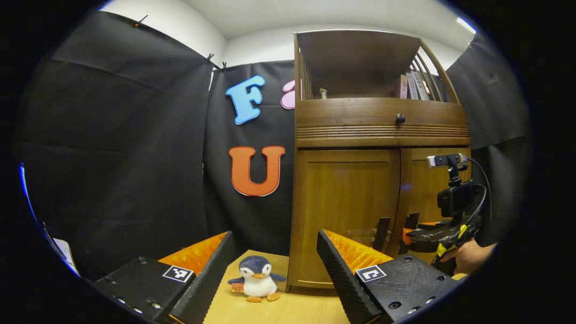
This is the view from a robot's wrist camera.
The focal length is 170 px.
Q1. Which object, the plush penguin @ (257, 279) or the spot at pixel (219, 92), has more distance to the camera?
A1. The spot at pixel (219, 92).

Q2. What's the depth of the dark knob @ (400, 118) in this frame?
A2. 339mm.

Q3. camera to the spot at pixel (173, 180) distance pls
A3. 661mm.

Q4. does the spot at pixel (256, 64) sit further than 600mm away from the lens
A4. Yes.

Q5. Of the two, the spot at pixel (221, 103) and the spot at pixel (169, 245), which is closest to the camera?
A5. The spot at pixel (169, 245).

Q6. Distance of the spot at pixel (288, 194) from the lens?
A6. 852mm.

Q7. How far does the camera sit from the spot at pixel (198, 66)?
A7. 779mm.

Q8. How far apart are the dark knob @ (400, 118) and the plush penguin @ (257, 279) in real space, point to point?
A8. 608mm.

